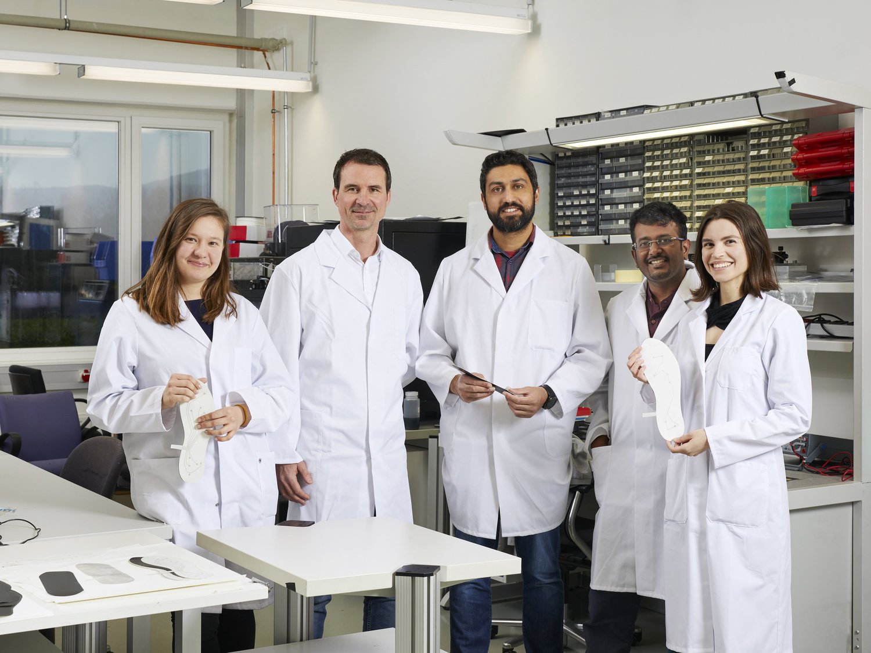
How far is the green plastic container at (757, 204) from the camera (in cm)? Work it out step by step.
Opposite edges: (766, 187), (767, 227)
Physical size ≈ 13.3 cm
Size in the image = sqrt((767 - 766)^2 + (227 - 187)^2) = 40 px
Focal length ≈ 920 px
Distance from the camera = focal length * physical size / size in the image = 920 * 13.3 / 40 = 305.9 cm
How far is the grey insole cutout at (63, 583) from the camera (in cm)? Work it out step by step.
Opposite edges: (39, 576), (83, 590)
Physical size ≈ 7.7 cm
Size in the image = sqrt((83 - 39)^2 + (590 - 576)^2) = 46 px
Distance from the camera = focal length * physical size / size in the image = 920 * 7.7 / 46 = 154.0 cm
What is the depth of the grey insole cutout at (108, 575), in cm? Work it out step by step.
Opposite edges: (79, 563), (127, 583)
Physical size ≈ 9.1 cm
Size in the image = sqrt((127 - 79)^2 + (583 - 563)^2) = 52 px
Distance from the camera = focal length * physical size / size in the image = 920 * 9.1 / 52 = 161.0 cm
